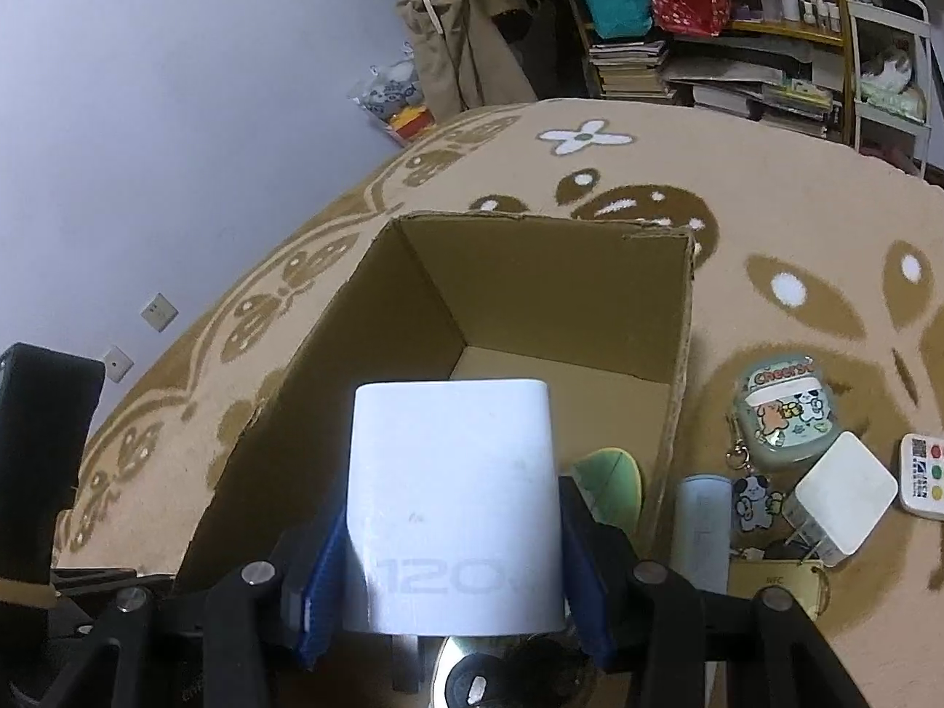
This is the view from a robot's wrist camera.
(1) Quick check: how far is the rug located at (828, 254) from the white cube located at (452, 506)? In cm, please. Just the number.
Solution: 30.7
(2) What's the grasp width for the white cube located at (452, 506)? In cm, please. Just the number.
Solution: 4.8
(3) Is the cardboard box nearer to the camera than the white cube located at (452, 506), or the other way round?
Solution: white cube
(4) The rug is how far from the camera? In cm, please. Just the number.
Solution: 22.0
